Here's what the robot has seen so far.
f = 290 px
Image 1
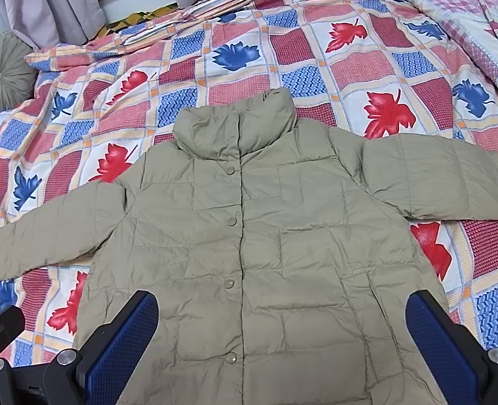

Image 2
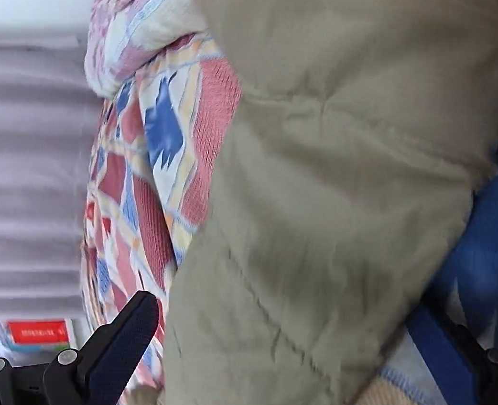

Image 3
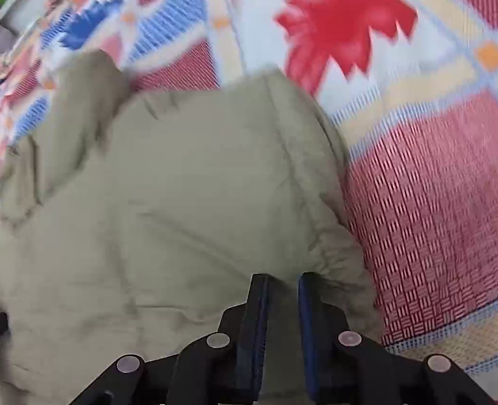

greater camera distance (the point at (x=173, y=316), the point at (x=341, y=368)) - the point at (x=173, y=316)
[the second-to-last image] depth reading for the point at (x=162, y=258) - 27.4 cm
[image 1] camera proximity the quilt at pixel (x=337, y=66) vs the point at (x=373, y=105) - the point at (x=373, y=105)
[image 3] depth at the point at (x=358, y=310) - 10.3 cm
